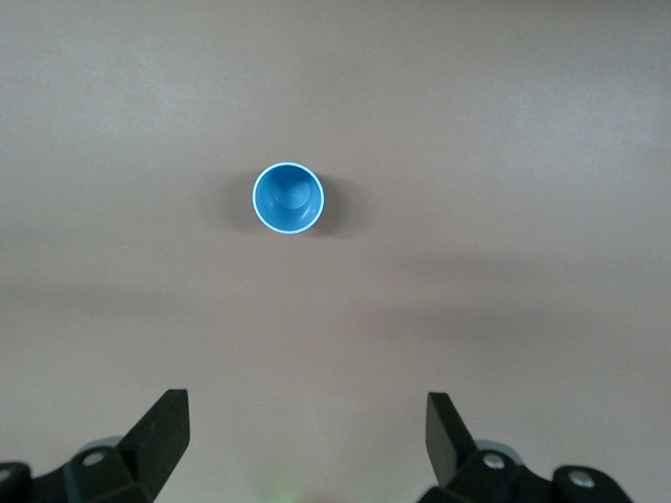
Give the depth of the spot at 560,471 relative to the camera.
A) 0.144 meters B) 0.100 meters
B) 0.100 meters

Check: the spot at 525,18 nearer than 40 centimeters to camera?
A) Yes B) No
B) No

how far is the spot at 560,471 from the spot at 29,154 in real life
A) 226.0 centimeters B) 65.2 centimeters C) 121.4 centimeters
B) 65.2 centimeters

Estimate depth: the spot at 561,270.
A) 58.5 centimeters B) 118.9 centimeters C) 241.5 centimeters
A) 58.5 centimeters

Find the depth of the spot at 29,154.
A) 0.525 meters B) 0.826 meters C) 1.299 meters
A) 0.525 meters

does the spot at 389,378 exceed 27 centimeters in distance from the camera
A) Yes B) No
A) Yes

